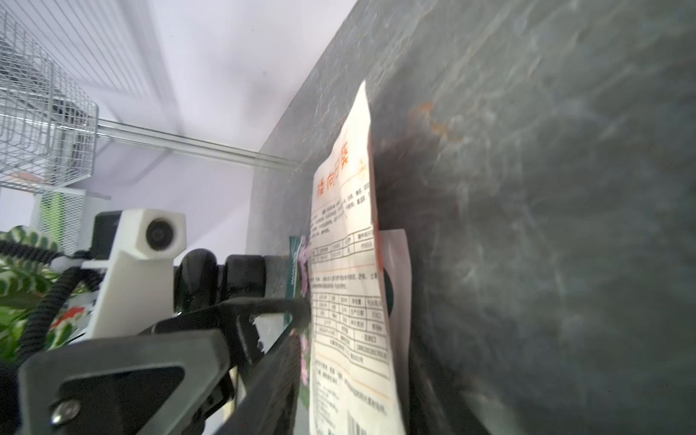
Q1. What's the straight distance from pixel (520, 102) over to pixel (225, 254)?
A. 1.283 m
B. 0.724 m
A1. B. 0.724 m

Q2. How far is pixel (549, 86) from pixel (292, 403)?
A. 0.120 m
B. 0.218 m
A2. A. 0.120 m

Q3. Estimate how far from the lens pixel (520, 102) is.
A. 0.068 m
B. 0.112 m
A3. A. 0.068 m

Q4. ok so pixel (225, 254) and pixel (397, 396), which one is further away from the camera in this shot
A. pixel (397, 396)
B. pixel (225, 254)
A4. B. pixel (225, 254)

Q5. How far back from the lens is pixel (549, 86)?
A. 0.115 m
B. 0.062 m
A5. B. 0.062 m

